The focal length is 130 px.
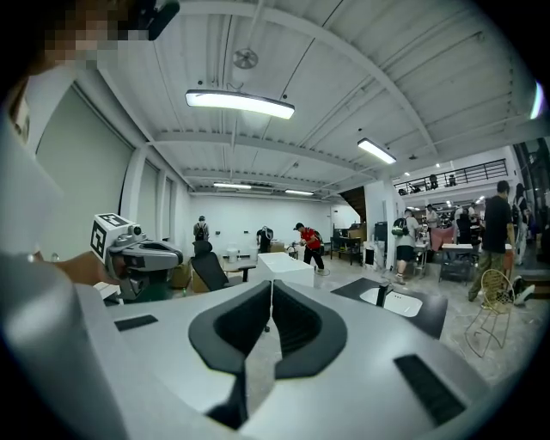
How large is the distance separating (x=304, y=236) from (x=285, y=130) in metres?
2.365

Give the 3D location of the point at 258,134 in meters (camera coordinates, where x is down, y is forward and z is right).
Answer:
(-1.465, 2.087, -0.316)

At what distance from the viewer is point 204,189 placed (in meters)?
4.593

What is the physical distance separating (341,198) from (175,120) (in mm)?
5848

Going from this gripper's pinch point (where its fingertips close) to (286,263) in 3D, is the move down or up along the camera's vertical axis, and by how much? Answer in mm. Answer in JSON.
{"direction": "down", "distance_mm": 874}

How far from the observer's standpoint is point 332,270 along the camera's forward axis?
339.3 centimetres

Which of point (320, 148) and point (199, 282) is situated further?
point (320, 148)

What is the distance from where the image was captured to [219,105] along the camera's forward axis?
1067 mm

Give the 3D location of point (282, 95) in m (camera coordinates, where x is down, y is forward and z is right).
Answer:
(-1.514, 1.277, 0.081)

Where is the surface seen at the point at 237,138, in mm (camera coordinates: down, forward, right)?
(-1381, 2062, -682)

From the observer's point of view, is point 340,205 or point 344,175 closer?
point 344,175

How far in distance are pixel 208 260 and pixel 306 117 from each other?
7.995 ft

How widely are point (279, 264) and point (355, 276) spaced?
2046 mm

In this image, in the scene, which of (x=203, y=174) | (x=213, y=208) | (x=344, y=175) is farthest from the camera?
(x=213, y=208)

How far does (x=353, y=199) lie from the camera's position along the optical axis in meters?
4.887

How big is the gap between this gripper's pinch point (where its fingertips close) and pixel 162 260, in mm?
186

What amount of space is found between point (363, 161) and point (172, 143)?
4442mm

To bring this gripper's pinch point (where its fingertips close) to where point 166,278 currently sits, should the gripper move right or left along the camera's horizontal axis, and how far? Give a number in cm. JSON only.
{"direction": "left", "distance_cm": 20.0}

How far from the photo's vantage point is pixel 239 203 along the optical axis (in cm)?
500.2

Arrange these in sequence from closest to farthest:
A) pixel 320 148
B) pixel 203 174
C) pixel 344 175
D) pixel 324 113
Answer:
1. pixel 324 113
2. pixel 320 148
3. pixel 203 174
4. pixel 344 175

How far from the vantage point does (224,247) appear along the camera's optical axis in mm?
4717

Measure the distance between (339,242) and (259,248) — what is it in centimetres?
304.7

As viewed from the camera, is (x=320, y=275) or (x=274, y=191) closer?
(x=320, y=275)

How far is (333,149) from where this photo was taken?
8.007ft

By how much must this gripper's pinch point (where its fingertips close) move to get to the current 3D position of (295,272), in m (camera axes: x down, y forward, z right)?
(0.887, 1.917, 0.327)

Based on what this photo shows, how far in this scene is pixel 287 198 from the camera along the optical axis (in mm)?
5024

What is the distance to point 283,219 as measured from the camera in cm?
538.1
